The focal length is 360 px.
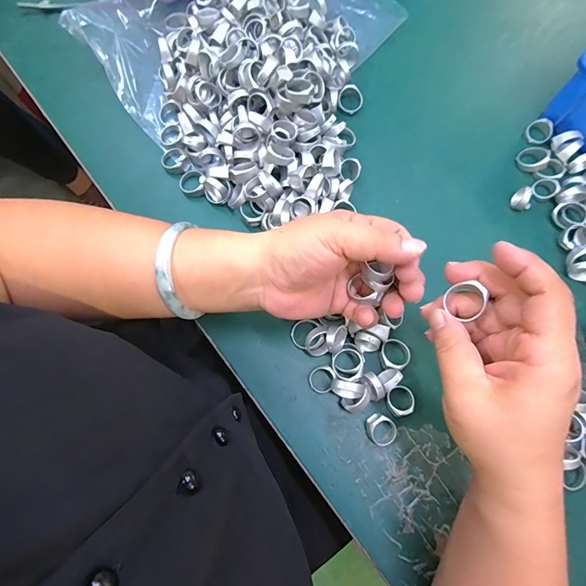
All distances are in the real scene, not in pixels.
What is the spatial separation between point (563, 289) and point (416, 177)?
0.212 meters

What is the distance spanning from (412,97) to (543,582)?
407 millimetres

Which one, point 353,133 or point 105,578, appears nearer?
point 105,578

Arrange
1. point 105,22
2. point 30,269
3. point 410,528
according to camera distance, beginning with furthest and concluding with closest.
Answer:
point 105,22 → point 410,528 → point 30,269

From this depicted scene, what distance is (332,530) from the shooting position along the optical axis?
39.2cm

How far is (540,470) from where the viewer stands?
0.182 m

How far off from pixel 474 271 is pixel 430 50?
316 mm

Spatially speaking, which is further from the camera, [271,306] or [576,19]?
[576,19]

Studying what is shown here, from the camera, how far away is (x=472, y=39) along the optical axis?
0.407 m

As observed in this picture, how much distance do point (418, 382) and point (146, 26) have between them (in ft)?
1.444

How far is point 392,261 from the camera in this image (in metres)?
0.212

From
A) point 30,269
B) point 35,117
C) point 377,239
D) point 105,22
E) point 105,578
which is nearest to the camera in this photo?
point 105,578

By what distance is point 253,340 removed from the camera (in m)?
0.309

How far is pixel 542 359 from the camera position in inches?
6.93

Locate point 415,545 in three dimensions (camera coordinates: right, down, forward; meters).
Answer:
(0.090, 0.186, 0.267)

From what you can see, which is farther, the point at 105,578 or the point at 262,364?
the point at 262,364

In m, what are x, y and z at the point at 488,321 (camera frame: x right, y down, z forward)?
(0.119, 0.018, 0.220)

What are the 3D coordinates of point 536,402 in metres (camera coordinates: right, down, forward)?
(0.117, 0.052, 0.174)

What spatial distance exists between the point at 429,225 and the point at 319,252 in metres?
0.180

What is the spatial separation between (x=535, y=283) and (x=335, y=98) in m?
0.268

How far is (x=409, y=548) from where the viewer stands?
267mm

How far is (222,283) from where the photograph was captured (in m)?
0.236

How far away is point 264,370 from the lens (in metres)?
0.302
